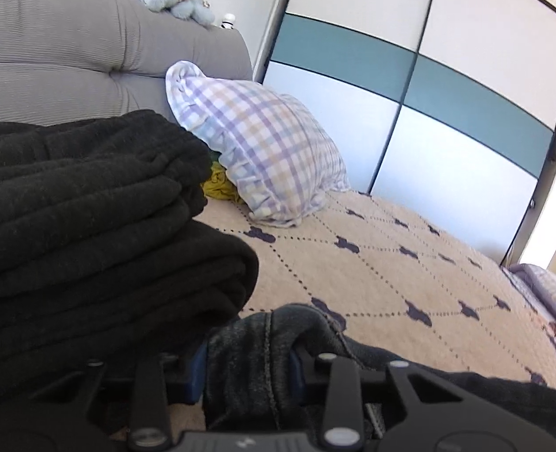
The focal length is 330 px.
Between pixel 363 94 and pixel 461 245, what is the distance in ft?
2.963

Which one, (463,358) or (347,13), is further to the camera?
(347,13)

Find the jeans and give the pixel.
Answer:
[262, 349]

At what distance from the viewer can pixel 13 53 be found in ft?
0.922

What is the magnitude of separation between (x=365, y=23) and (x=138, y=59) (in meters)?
1.389

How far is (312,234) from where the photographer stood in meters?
0.689

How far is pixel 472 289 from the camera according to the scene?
2.448 feet

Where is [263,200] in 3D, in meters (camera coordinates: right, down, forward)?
(-0.028, -0.051, 0.657)

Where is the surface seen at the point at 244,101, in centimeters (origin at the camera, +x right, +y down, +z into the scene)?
(-6.7, -27.0, 67.8)

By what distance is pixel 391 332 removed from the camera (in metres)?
0.441

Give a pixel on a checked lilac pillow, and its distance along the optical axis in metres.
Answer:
(266, 149), 0.668 metres

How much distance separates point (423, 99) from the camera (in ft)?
4.891

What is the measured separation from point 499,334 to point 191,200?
2.271 feet

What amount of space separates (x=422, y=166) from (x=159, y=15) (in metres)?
1.410

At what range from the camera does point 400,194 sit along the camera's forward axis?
1.650 metres

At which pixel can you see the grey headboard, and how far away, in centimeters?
(28, 47), 30.1 centimeters

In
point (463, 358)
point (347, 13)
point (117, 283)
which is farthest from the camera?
point (347, 13)

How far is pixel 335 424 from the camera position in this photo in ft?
0.197

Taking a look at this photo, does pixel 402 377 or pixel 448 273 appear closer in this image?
pixel 402 377

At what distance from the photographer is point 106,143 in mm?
206
